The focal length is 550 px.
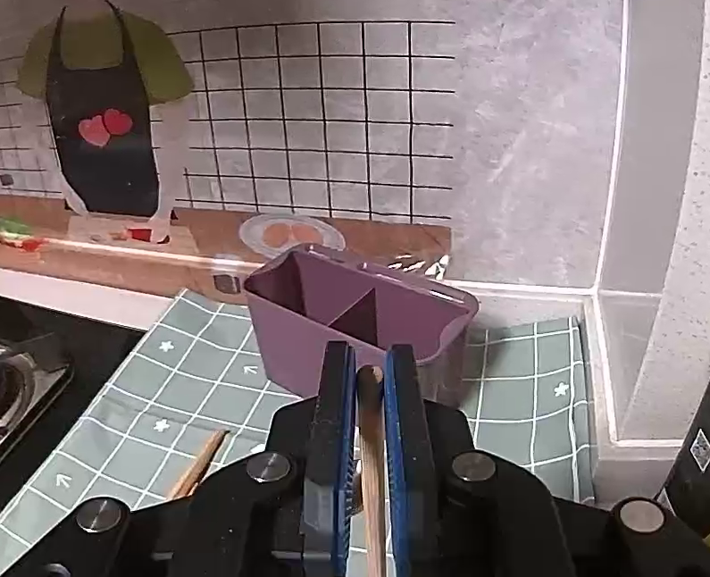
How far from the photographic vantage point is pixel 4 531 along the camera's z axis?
35.4cm

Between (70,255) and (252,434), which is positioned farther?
(70,255)

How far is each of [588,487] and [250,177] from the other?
42.2 cm

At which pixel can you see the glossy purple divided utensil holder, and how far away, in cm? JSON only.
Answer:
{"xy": [355, 316], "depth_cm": 46.0}

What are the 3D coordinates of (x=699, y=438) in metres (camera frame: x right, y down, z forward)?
(0.194, 0.092, 0.261)

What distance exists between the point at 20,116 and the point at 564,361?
0.691 metres

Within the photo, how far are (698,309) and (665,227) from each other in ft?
0.179

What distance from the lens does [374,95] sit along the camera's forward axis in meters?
0.465

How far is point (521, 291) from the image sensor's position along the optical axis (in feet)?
1.731

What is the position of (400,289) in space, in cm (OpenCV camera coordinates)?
(3.8, 0.1, 46.1)

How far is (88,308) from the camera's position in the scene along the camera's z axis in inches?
25.01

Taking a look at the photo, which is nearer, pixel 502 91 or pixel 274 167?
pixel 502 91

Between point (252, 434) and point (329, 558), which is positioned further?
point (252, 434)

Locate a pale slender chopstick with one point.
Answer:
(374, 513)

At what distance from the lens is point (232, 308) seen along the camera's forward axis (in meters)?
0.619

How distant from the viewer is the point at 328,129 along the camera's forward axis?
495 millimetres

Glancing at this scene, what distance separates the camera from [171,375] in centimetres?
52.9

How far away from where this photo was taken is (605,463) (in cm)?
35.1

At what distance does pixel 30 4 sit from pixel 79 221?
0.936 ft
